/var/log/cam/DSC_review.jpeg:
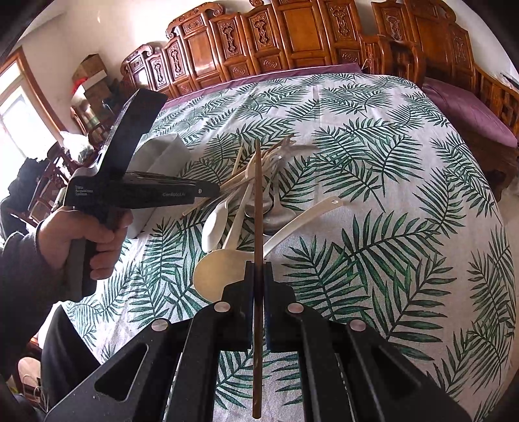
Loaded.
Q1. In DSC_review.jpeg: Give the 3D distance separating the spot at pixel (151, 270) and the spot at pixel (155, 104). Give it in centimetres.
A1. Straight line: 19.9 cm.

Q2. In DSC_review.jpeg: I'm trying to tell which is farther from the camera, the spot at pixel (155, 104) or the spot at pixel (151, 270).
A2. Looks like the spot at pixel (151, 270).

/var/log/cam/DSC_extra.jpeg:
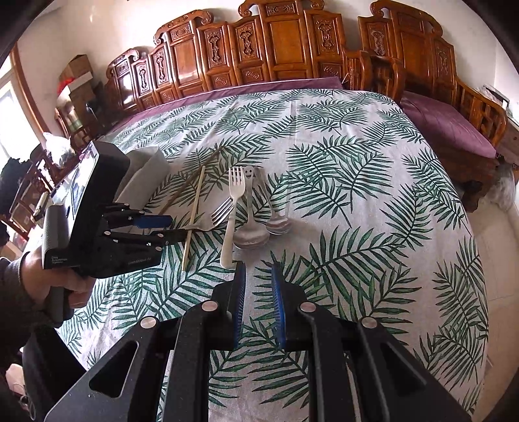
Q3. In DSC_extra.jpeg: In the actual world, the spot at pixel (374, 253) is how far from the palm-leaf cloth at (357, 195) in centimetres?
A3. 8.7 cm

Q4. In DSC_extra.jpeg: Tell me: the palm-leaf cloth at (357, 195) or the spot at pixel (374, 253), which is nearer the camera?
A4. The spot at pixel (374, 253), I think.

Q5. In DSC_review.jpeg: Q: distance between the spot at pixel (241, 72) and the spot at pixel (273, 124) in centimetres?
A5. It's about 106.7 cm.

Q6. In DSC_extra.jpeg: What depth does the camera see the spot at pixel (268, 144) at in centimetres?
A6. That's 35.0 cm.

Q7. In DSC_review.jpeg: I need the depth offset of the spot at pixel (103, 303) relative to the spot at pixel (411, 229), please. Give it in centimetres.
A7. by 5.7 cm

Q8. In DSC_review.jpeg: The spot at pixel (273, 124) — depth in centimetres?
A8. Its depth is about 34.4 cm.

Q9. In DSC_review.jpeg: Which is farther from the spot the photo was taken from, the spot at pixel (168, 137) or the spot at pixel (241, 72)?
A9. The spot at pixel (241, 72), it's more distant.

